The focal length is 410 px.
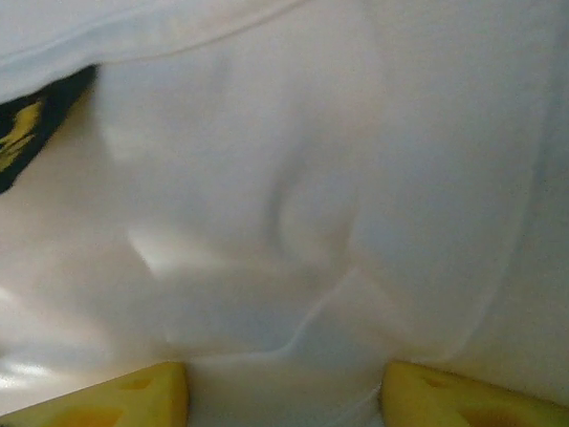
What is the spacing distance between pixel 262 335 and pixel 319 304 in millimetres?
16

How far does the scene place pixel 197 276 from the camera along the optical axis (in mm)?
104

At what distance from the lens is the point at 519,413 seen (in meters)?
0.067

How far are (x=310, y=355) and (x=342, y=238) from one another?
28 mm

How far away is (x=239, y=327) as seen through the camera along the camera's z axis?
3.92 inches

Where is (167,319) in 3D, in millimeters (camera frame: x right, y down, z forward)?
(-31, 28, 107)

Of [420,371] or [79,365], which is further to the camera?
[79,365]

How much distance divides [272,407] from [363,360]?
2.6 cm

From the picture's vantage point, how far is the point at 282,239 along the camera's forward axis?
93 millimetres

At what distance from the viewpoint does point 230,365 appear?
0.331ft

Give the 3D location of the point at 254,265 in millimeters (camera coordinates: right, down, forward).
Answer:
(-7, 13, 97)

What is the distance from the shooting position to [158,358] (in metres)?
0.107

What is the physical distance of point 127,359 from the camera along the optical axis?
0.109 meters

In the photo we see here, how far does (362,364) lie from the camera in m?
0.093

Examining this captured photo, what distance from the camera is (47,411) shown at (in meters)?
0.068

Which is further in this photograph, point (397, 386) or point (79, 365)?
point (79, 365)

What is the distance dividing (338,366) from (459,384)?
27 mm

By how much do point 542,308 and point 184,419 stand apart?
0.256 feet

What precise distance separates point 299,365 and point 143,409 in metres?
0.038

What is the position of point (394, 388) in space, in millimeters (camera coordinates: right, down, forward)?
(23, 36, 83)
